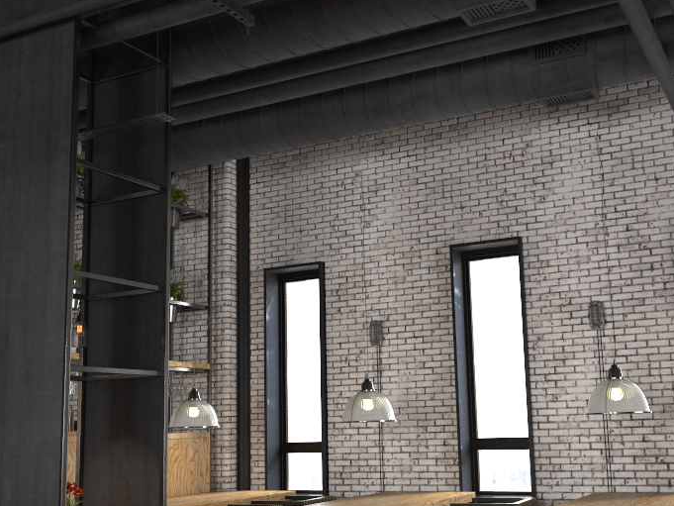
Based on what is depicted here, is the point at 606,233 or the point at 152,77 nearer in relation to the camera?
the point at 152,77

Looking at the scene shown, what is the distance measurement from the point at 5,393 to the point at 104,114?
8.16 ft

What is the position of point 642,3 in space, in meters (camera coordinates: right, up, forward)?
(2.18, 1.78, 6.19)

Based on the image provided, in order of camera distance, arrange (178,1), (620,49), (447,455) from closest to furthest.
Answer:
(178,1)
(620,49)
(447,455)

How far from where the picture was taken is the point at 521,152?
30.6ft

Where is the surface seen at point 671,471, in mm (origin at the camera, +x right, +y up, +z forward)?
(3143, -2055, 8041)

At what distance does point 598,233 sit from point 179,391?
4.93 metres

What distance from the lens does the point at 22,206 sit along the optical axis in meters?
6.09

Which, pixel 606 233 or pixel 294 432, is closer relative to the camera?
pixel 606 233

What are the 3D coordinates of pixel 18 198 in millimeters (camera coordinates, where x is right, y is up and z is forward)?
(-2167, 369, 6121)

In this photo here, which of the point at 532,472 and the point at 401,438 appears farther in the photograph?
the point at 401,438

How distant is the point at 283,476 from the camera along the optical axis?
10390 mm

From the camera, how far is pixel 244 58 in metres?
6.98

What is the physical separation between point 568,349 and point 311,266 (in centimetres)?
324

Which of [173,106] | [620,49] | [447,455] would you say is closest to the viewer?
[620,49]

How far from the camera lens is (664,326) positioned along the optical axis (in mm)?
8282

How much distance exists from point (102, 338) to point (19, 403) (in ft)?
3.78

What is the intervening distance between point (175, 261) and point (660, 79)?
622cm

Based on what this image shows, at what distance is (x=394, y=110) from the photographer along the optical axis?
8327mm

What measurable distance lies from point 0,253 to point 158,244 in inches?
44.7

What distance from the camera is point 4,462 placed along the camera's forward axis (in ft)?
19.0

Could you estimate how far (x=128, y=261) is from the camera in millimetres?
6876

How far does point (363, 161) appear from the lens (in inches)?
404
